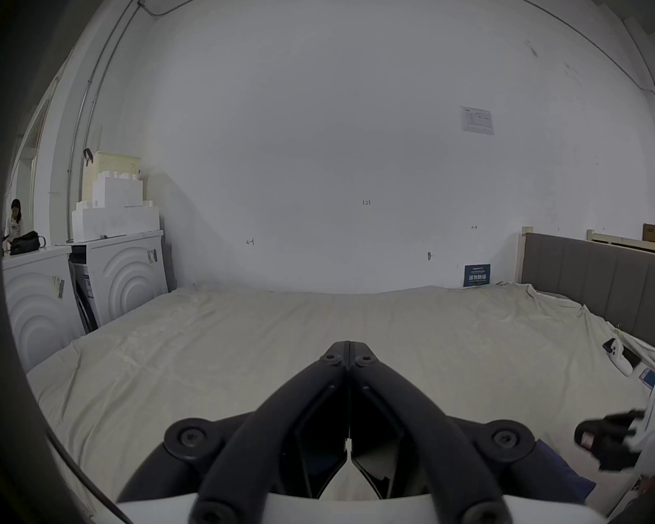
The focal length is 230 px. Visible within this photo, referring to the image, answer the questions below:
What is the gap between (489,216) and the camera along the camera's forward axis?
103.7 cm

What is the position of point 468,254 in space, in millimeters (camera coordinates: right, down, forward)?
(774, -31, 1096)

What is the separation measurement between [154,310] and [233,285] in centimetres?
51.6

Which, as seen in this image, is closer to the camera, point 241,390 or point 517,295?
point 241,390

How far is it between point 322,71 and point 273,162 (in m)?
0.614

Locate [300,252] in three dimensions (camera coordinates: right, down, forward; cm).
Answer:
(-14.5, -5.0, 120.8)

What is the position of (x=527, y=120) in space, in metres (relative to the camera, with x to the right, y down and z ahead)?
(1.242, -0.876, 0.858)

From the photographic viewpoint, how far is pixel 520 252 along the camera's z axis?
3.288 ft

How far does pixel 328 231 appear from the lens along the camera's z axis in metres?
1.169

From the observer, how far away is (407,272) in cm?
115.9

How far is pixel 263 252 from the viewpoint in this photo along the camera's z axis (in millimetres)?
1235

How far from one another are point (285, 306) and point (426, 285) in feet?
2.422

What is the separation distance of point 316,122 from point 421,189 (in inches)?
26.14

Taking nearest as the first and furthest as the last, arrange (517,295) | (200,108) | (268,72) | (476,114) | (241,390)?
(241,390), (517,295), (476,114), (268,72), (200,108)

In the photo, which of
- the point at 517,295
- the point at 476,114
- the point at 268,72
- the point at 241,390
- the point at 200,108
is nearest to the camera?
the point at 241,390

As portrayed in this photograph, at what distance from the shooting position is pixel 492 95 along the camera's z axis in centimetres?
86.7

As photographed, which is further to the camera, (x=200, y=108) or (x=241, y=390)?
(x=200, y=108)

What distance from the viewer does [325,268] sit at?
1207 millimetres

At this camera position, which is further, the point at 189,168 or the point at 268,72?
the point at 189,168

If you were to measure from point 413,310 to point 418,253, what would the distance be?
1.254ft

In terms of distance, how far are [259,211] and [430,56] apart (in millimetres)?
1382

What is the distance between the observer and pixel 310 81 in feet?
3.322

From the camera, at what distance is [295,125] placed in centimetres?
107.8
